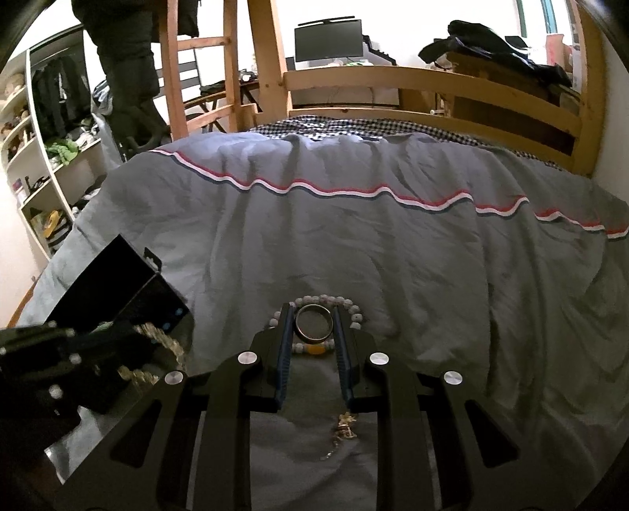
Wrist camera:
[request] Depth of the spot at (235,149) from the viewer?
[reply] Estimated at 0.428 m.
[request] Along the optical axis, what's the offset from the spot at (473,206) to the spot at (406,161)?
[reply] It's 0.110 m farther away.
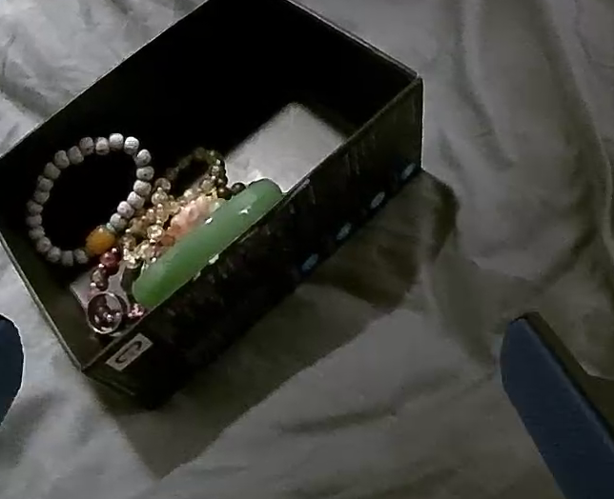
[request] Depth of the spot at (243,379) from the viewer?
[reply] Estimated at 0.245 m.
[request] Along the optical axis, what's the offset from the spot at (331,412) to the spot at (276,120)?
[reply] It's 0.083 m farther away.
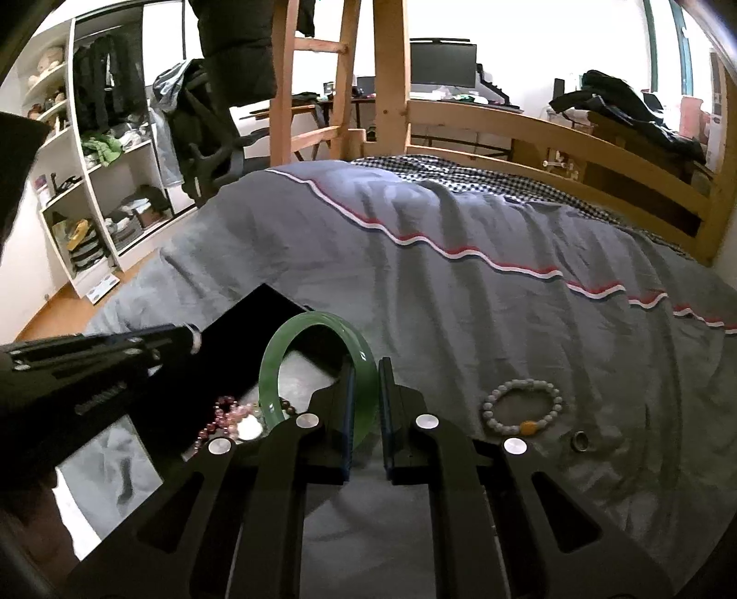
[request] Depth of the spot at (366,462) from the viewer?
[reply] Estimated at 0.198 m.
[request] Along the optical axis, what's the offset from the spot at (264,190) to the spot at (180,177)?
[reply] It's 0.747 m farther away.
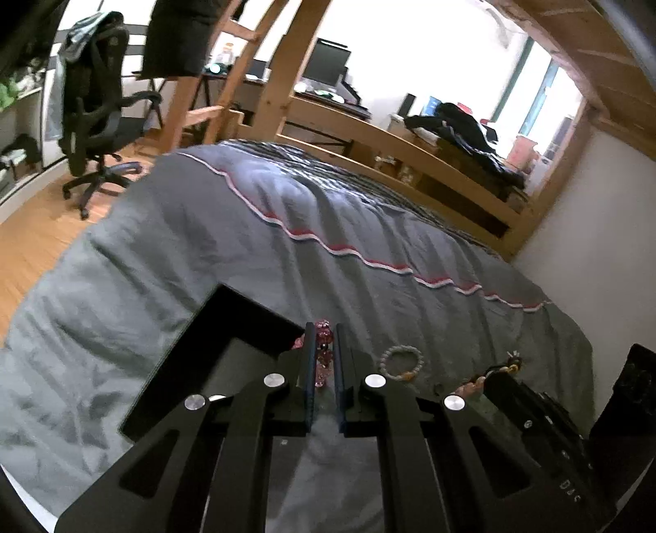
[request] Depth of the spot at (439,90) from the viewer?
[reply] Estimated at 1.377 m.
